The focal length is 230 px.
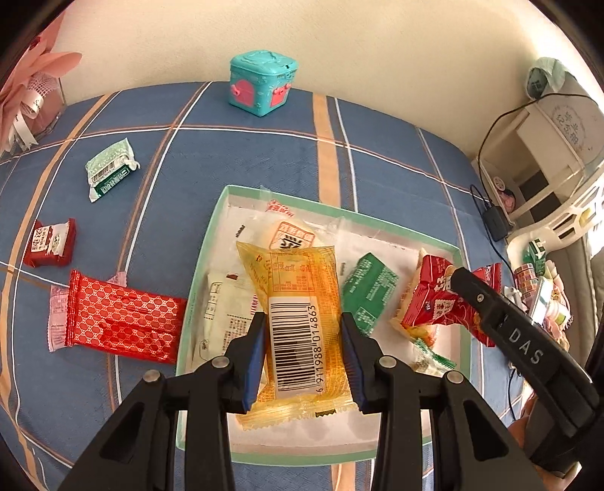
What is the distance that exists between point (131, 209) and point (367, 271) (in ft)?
0.815

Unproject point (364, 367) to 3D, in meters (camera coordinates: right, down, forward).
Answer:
(0.024, 0.040, 0.078)

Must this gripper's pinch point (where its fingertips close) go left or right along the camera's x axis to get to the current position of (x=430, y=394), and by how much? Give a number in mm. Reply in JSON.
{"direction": "right", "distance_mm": 46}

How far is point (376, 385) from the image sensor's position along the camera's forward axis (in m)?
0.070

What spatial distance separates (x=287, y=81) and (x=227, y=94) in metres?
0.107

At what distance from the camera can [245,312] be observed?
17.2 cm

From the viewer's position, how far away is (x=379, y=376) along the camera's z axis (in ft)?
0.241

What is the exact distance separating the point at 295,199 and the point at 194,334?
14.7 cm

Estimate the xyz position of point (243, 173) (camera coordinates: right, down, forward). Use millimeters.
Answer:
(-64, -96, 241)

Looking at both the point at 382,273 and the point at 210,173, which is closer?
the point at 382,273

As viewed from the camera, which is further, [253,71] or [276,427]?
[253,71]

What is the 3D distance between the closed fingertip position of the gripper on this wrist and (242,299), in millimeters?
64

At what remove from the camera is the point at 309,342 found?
10.5cm

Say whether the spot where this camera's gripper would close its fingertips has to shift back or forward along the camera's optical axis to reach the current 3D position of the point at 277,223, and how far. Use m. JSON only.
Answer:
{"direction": "forward", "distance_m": 0.043}

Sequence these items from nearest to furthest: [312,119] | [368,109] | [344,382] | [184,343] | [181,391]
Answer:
[181,391], [344,382], [184,343], [312,119], [368,109]

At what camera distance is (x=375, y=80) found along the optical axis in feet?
1.125

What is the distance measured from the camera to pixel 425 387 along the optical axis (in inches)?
2.61

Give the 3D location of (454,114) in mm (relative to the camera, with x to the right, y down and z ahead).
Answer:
(366, -346, 383)

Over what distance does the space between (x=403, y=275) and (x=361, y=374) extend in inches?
7.78

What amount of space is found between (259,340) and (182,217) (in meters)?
0.168

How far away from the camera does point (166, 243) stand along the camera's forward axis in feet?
0.639

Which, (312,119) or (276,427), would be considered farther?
(312,119)

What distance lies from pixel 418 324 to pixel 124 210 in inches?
11.90

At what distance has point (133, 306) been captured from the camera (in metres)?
0.146

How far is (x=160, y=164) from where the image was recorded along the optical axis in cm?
21.9

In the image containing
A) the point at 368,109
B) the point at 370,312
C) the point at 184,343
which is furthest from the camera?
the point at 368,109

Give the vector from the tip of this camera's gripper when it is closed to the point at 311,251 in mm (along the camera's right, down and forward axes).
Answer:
(6, -40, 4)
